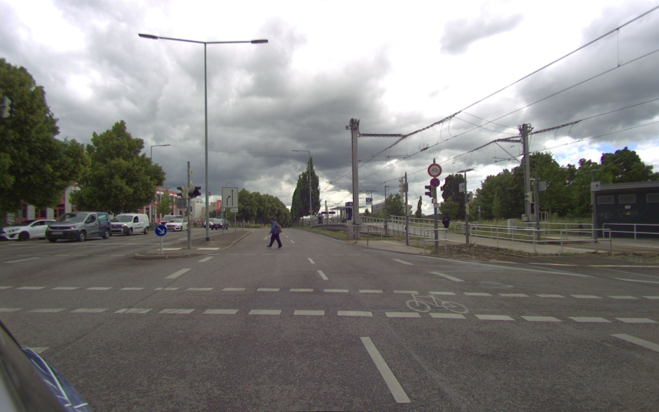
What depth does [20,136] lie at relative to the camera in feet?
79.6

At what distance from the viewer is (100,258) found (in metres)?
12.8

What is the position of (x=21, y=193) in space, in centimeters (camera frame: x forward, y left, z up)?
(2572, 2279, 80)

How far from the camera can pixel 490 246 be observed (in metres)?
17.7

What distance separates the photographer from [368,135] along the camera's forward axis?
77.7 ft

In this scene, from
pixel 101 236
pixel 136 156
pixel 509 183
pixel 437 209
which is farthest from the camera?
pixel 437 209

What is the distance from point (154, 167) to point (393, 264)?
39460 millimetres

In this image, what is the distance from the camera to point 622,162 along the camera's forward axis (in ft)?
138

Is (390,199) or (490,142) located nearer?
(490,142)

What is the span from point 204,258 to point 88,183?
35.8 metres

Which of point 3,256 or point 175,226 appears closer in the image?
point 3,256

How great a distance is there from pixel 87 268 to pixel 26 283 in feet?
8.23

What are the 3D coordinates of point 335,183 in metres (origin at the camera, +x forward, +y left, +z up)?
(52.50, -1.65, 3.10)

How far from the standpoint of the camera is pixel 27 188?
2593 cm

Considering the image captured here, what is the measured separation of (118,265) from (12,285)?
10.2ft

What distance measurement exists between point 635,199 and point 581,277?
73.1ft

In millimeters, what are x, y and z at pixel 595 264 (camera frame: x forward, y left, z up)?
(11000, -8714, -1866)

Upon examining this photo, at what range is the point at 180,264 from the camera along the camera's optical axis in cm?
1197

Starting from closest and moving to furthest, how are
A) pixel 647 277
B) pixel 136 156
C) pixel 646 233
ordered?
pixel 647 277, pixel 646 233, pixel 136 156

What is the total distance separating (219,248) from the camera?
16071 mm

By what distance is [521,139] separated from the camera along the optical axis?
26.2 metres

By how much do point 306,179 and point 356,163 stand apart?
29307 millimetres

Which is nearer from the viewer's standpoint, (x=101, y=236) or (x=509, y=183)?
(x=101, y=236)
